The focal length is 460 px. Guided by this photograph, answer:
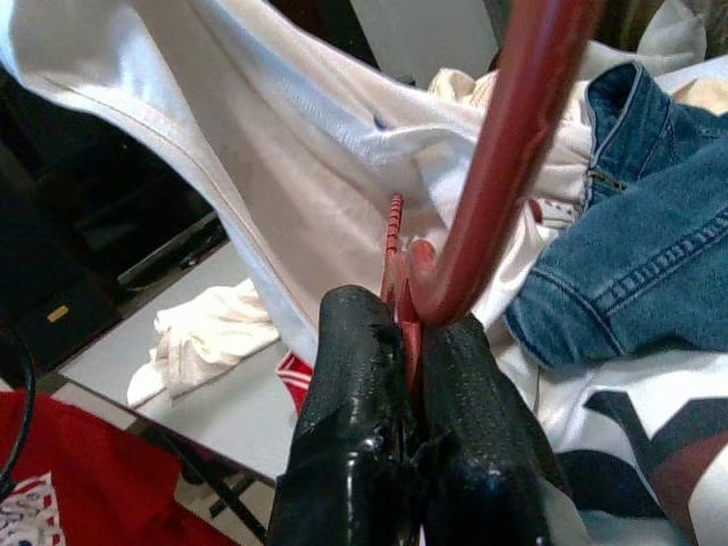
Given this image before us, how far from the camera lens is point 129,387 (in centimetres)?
55.3

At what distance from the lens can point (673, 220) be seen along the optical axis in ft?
0.726

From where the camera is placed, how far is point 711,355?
186 mm

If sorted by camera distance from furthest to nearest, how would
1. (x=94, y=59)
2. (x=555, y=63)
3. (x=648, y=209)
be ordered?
(x=648, y=209), (x=94, y=59), (x=555, y=63)

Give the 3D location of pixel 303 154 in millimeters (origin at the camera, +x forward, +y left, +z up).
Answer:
(218, 29, 54)

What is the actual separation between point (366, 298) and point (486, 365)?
2.4cm

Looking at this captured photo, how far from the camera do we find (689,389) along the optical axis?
17.6 centimetres

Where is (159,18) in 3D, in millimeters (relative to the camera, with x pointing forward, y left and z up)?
(189, 84, 103)

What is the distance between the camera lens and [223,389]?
0.470 metres

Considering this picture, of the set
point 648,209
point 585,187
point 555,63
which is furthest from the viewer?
point 585,187

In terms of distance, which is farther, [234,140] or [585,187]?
[585,187]

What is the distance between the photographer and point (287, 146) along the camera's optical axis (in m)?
0.216

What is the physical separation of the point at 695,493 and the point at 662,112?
0.945 feet

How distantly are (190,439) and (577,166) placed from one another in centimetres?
40.0

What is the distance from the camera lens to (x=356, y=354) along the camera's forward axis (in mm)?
67

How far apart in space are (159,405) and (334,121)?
419 mm

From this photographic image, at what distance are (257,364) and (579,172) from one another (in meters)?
0.347

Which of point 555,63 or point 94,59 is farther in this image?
point 94,59

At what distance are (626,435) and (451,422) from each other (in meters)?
0.162

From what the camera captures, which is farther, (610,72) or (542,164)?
(610,72)

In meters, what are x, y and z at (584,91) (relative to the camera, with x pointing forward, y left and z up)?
(0.404, -0.192, 0.155)

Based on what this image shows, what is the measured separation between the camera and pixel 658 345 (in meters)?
0.205

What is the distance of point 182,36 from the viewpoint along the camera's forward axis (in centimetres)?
19.5
